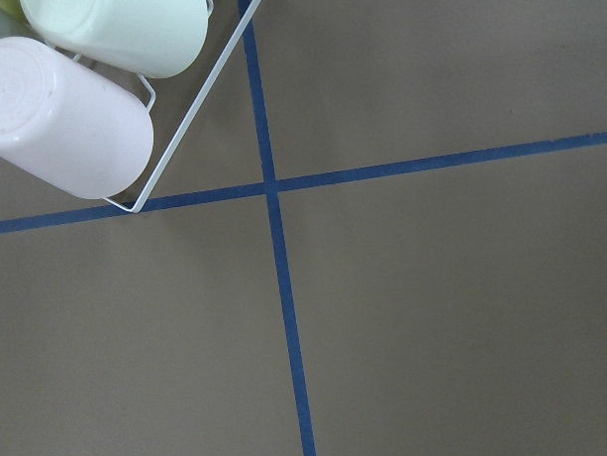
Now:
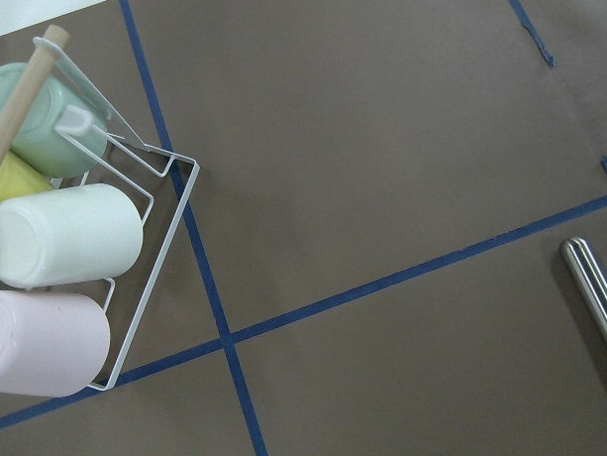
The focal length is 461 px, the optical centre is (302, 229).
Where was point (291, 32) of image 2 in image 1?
out of view
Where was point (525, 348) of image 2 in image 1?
[591, 259]
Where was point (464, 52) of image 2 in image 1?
out of view
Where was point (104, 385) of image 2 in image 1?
[129, 207]
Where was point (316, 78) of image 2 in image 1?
out of view
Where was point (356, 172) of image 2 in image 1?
[454, 26]
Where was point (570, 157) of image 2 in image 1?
out of view
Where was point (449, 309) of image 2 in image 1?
[521, 202]
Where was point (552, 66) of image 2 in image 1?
out of view
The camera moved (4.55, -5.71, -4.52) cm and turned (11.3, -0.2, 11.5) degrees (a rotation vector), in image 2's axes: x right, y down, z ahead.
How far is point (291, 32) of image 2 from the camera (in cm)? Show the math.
Same point in image 1: out of view, so can't triangulate
Depth by eye ≈ 49.6 cm
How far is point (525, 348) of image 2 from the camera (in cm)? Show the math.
Same point in image 1: (591, 259)
Lens distortion: small
With the camera's turn undone = (591, 259) rotated by (-11.3, 0.2, -11.5) degrees = (608, 291)
Disparity in x = 608 - 525 = 83 px
Pixels from centre = 608 - 302 = 306 px
Depth = (focal length × move right - pixels from centre × move ahead) / disparity = (461 × 4.55 - 306 × (-4.52)) / 83 = (2097.55 - (-1383.12)) / 83 = 3480.67 / 83 = 41.9 cm
